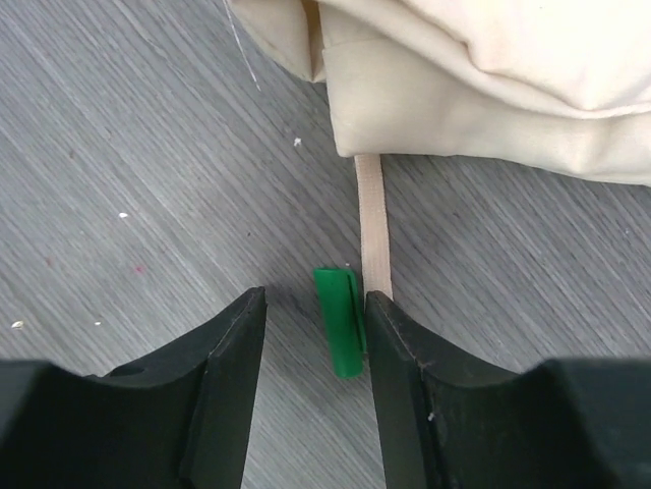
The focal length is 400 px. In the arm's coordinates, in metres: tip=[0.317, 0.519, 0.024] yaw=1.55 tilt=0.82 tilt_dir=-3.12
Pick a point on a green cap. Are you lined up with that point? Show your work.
Green cap: pixel (338, 292)
Going straight down, the gripper lands at: (314, 296)
Offset right in the picture: about 0.009 m
Offset up in the picture: about 0.001 m
Picture right, in the arm's axes = (cos(yaw), sin(yaw)) = (cos(1.55), sin(1.55)) = (0.021, 1.000)
Picture up, in the arm's axes = (-sin(yaw), cos(yaw)) = (-1.000, 0.021)
Move = offset right * picture right + offset up * picture up = 0.009 * (0.021, 1.000) + 0.001 * (-1.000, 0.021) = (-0.001, 0.009) m
Target = tip + move = (0.317, 0.519) + (-0.001, 0.009) = (0.316, 0.528) m
Distance to move = sqrt((-0.001)^2 + 0.009^2) = 0.009 m
Lined up (within 0.02 m)? 0.009 < 0.02, so yes
